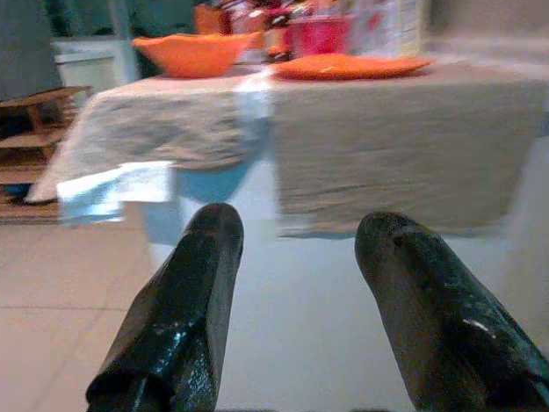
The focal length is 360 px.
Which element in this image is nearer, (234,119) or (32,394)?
(234,119)

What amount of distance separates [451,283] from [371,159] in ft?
1.27

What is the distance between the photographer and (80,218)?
1.438ft

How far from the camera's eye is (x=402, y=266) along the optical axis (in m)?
0.07

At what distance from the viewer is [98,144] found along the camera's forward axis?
1.427ft

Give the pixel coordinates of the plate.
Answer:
(346, 65)

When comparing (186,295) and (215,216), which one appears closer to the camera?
(186,295)

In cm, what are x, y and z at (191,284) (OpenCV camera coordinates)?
(-1.5, 1.4, 6.3)

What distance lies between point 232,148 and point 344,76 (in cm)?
15.7

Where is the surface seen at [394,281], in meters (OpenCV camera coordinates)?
(0.027, 0.017, 0.080)

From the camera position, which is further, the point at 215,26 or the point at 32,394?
the point at 32,394

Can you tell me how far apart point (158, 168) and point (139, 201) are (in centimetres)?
4.9

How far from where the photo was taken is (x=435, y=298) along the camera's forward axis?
6.4 cm

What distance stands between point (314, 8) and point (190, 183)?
433 millimetres

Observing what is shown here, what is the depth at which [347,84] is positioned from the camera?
403 millimetres

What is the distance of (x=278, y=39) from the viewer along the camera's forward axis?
28.96 inches

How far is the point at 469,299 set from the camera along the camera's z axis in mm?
61

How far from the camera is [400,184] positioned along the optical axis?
1.475 feet
